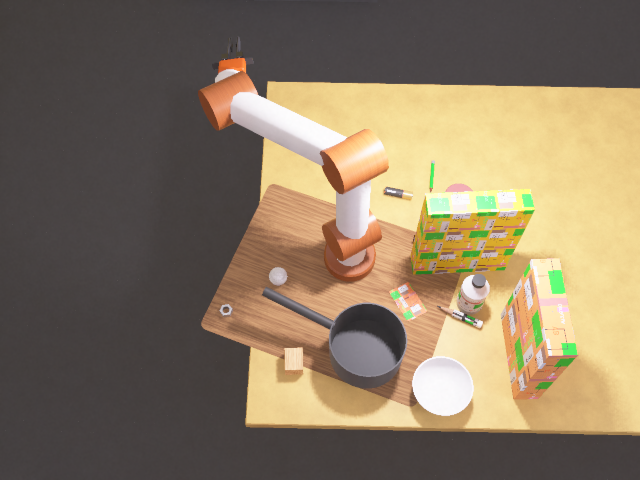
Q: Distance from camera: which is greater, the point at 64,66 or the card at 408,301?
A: the point at 64,66
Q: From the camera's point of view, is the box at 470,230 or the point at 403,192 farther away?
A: the point at 403,192
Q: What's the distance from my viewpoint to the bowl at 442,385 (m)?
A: ~1.73 meters
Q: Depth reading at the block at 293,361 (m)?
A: ~1.72 meters
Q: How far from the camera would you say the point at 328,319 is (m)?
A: ~1.70 meters
